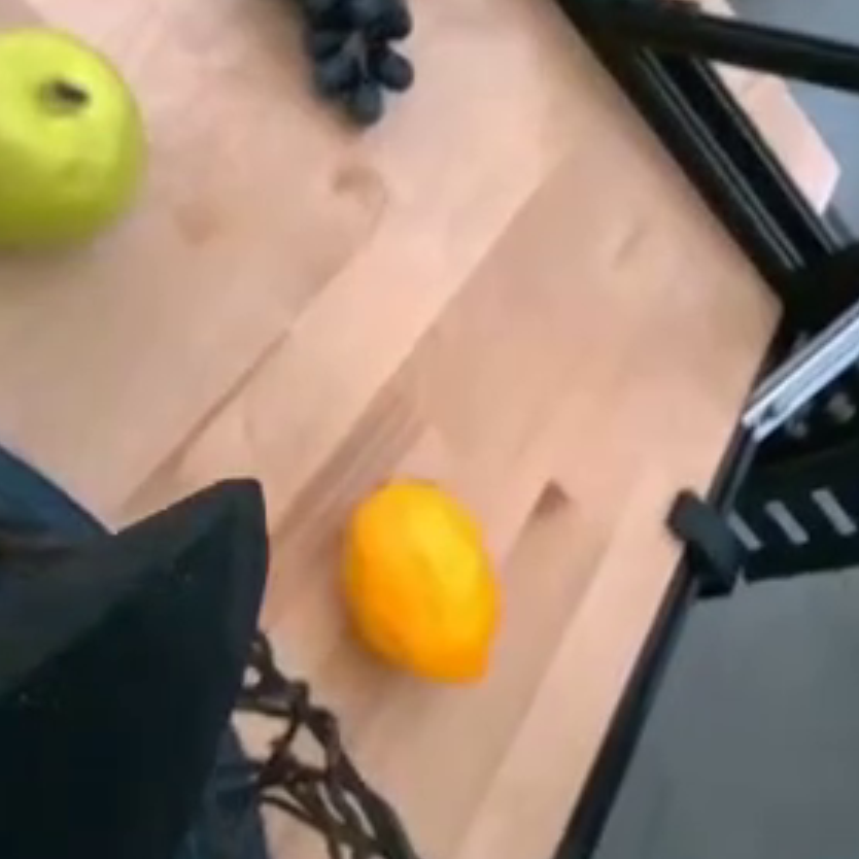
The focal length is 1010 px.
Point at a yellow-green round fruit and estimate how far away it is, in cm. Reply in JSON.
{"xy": [13, 118], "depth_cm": 29.3}
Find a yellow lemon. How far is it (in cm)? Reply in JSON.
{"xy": [421, 582], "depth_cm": 36.0}
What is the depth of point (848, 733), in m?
1.94
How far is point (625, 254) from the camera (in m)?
0.57
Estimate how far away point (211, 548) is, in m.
0.09
